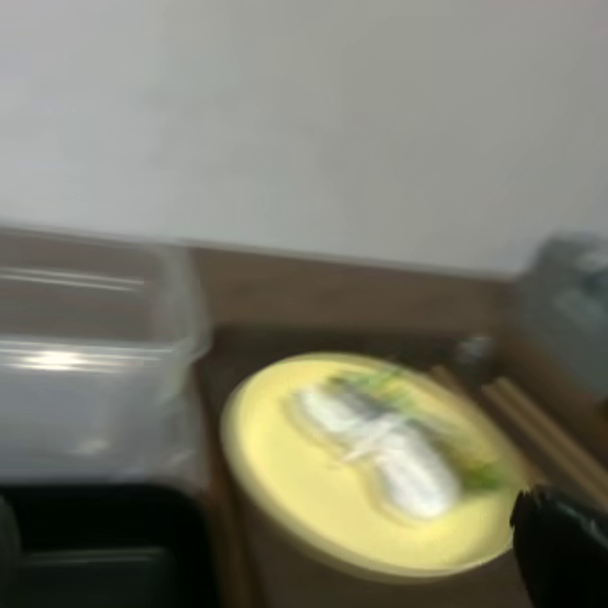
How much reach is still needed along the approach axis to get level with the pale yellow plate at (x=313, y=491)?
0.188 m.
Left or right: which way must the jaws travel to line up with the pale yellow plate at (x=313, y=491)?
Going by the photo, right.
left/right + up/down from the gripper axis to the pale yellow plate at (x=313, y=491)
Shift 0.032 m to the right and 0.169 m down.
